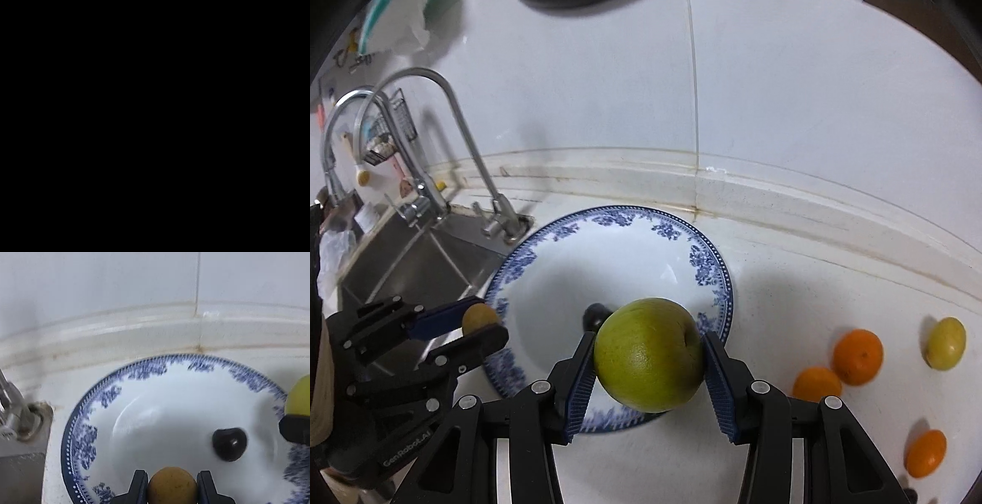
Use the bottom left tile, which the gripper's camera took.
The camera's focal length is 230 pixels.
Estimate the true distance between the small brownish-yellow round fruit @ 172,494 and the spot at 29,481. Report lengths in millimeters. 203
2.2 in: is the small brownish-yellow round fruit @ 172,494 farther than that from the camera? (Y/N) Y.
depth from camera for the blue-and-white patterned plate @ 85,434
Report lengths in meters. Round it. 0.19
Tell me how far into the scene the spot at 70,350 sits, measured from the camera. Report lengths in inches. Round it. 11
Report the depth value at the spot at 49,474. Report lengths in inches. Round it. 7
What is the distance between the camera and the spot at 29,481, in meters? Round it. 0.21
